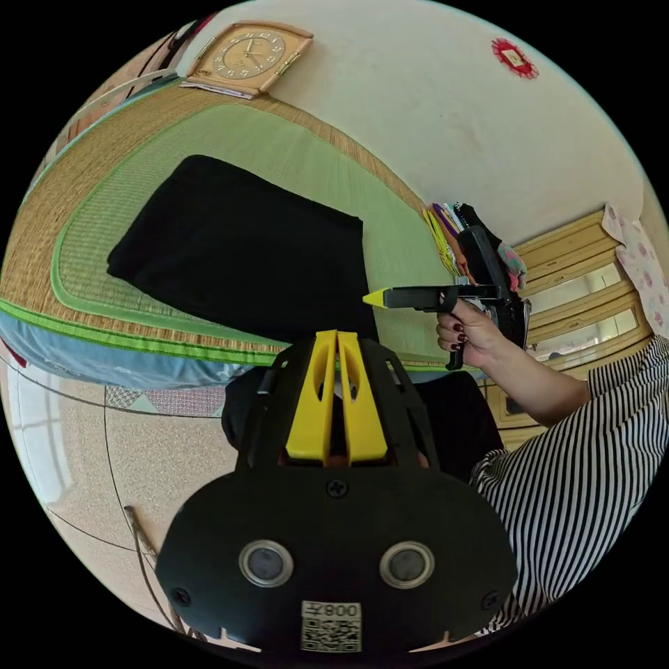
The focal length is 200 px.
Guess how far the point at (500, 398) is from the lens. 1511 mm
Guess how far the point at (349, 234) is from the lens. 426 mm
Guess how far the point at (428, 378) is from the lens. 572 mm
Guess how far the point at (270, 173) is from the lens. 367 mm
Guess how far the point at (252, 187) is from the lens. 283 mm
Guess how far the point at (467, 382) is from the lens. 659 mm
